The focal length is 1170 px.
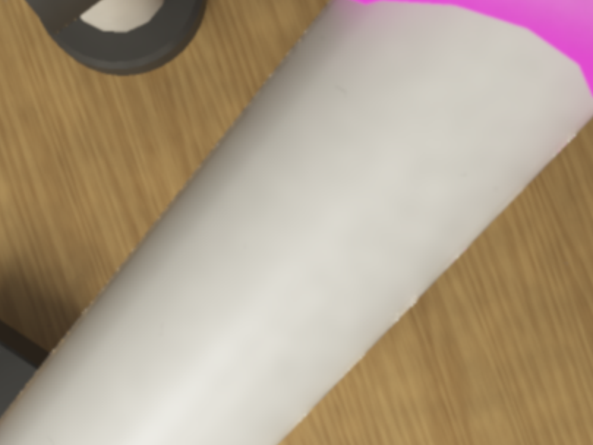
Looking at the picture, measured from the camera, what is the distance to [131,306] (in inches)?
11.83

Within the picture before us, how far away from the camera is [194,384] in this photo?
29.4 cm

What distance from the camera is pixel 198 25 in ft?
2.631

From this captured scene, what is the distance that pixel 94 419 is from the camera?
12.07 inches

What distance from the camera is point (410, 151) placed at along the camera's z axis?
26.1cm

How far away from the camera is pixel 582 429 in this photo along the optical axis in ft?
2.621

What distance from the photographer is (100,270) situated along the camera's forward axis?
80.7cm
